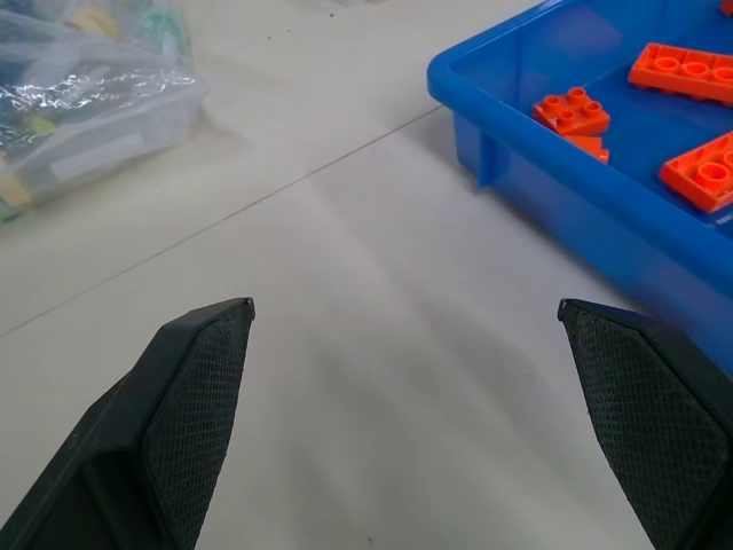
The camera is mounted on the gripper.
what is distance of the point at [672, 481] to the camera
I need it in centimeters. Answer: around 6.4 cm
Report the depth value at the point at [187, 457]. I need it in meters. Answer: around 0.066 m
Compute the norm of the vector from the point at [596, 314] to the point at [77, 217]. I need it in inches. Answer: around 11.3 in
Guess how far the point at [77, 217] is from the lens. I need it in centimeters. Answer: around 26.7 cm
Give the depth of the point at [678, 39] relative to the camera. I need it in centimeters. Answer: around 27.9 cm
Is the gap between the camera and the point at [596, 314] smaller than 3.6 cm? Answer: nope
